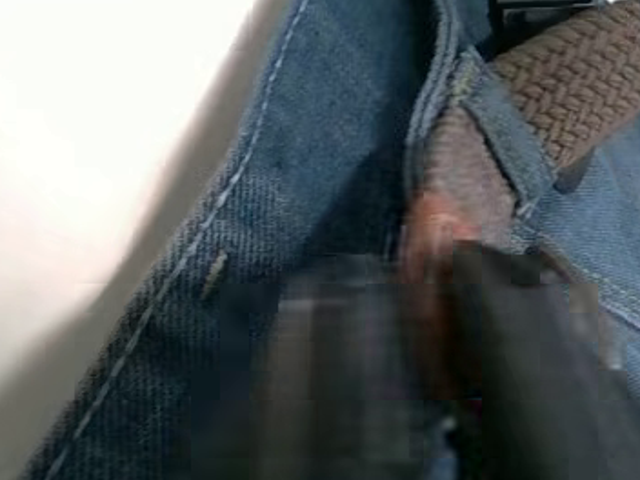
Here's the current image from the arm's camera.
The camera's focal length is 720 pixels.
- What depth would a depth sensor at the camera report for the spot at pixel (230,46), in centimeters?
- The spot at pixel (230,46) sits about 13.9 cm away.
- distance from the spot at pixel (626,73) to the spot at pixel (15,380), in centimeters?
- Around 15.3 cm.
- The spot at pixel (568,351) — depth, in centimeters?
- It's roughly 6.7 cm from the lens.
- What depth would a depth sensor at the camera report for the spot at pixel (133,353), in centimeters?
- Estimated at 9.8 cm.
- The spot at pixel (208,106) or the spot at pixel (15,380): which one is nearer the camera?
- The spot at pixel (15,380), I think.
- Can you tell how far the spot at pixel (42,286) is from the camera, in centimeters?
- Close to 9.9 cm.
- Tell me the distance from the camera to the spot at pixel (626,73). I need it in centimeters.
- About 17.4 cm.
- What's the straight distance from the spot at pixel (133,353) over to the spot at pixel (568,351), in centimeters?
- It comes to 5.8 cm.
